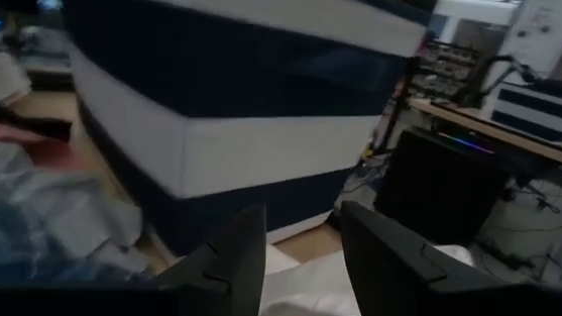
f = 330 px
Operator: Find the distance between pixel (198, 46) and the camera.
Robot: about 186 millimetres
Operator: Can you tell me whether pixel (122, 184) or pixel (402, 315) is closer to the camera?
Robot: pixel (402, 315)
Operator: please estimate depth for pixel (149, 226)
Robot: about 305 millimetres
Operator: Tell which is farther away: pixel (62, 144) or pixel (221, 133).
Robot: pixel (62, 144)
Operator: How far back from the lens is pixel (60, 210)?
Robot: about 263 millimetres
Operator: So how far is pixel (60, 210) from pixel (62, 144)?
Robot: about 171 millimetres
